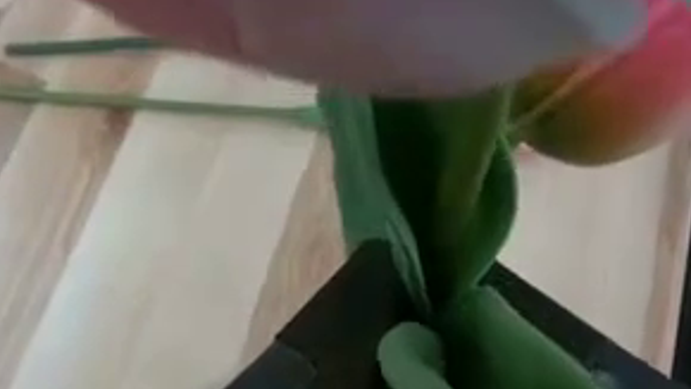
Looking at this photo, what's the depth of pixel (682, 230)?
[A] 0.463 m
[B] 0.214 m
[A] 0.463 m
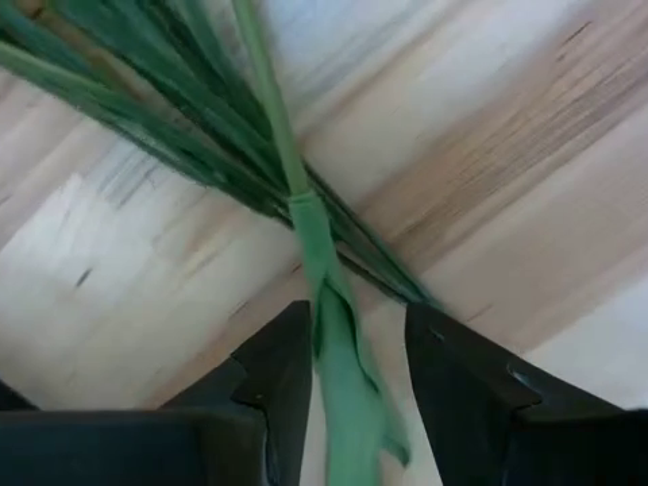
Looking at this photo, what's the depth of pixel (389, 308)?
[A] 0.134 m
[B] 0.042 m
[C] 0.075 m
[A] 0.134 m
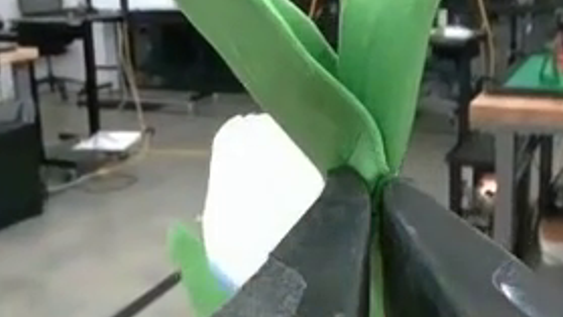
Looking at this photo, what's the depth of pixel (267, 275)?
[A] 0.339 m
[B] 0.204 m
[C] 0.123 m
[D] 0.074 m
[D] 0.074 m
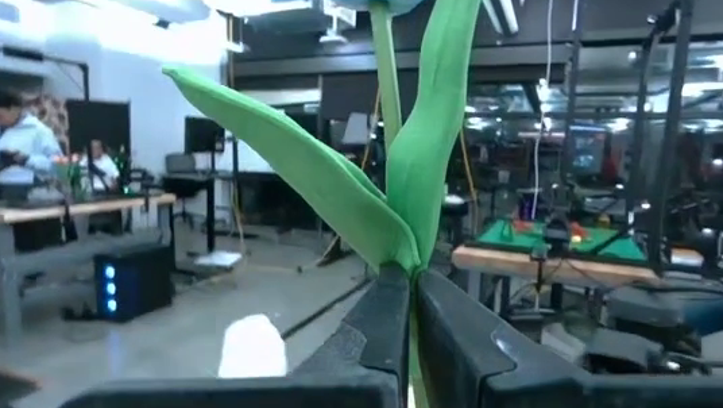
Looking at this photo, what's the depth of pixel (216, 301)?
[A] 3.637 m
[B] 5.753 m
[A] 3.637 m
